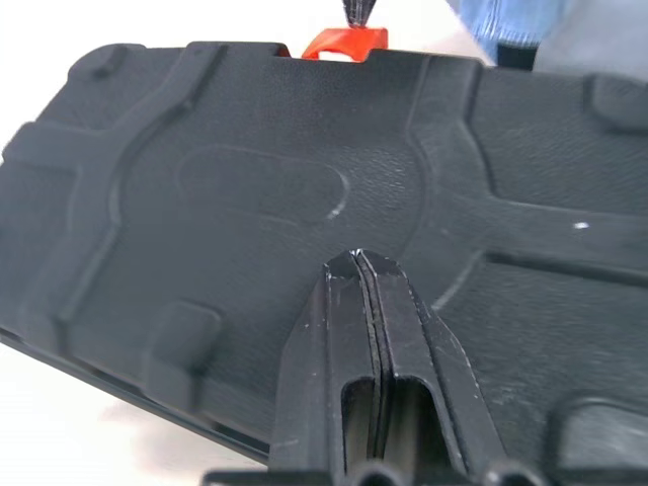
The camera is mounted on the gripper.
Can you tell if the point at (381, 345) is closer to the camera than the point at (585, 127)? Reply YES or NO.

YES

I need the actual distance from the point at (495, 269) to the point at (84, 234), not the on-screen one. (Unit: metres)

about 0.126 meters

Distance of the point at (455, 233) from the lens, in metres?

about 0.104 meters

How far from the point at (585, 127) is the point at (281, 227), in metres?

about 0.091 meters

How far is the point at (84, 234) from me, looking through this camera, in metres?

about 0.130 meters

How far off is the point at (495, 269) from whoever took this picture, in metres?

about 0.097 meters

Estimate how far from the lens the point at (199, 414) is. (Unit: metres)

about 0.102 meters

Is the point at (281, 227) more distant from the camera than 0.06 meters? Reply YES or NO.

YES

